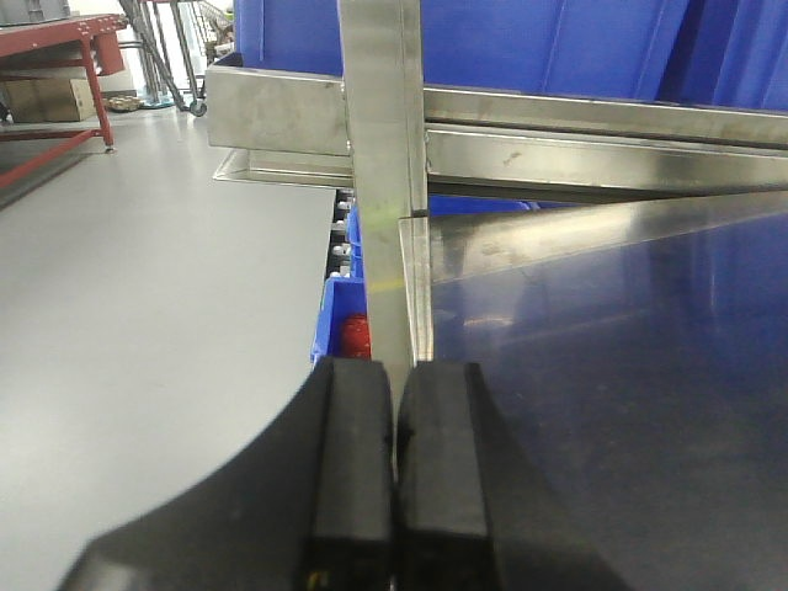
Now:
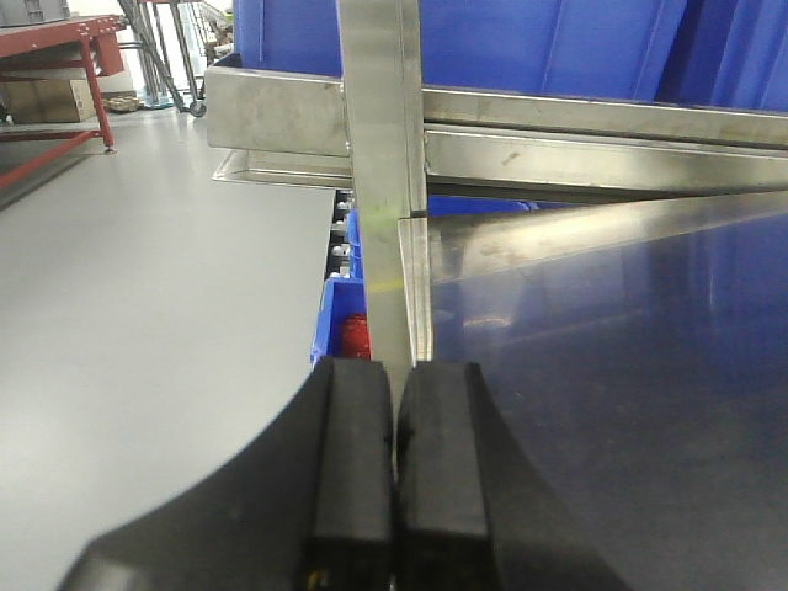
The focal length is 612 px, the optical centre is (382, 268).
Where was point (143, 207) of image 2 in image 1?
[143, 206]
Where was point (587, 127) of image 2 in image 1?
[589, 127]
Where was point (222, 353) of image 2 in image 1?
[222, 353]
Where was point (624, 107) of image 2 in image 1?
[626, 107]
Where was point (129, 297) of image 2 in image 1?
[130, 296]
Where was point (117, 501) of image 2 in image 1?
[117, 501]
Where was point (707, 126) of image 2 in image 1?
[708, 126]
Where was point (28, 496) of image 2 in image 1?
[28, 496]
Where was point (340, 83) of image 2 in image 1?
[341, 82]
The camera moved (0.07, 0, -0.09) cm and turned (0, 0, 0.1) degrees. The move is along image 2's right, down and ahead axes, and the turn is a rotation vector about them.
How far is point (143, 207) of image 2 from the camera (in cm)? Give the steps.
Same point in image 1: (143, 206)
Lens distortion: small
With the camera's turn undone = (143, 206) rotated by (0, 0, -0.1) degrees = (143, 206)
Disparity in y = 206 − 207 = -1 px, too small to triangulate
Estimated depth ≈ 254.7 cm
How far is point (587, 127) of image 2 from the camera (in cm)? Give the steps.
Same point in image 1: (589, 127)
Lens distortion: small
With the camera's turn undone = (589, 127) rotated by (0, 0, -0.1) degrees = (589, 127)
Disparity in x = 589 − 587 = 2 px, too small to triangulate
Estimated depth ≈ 55.6 cm
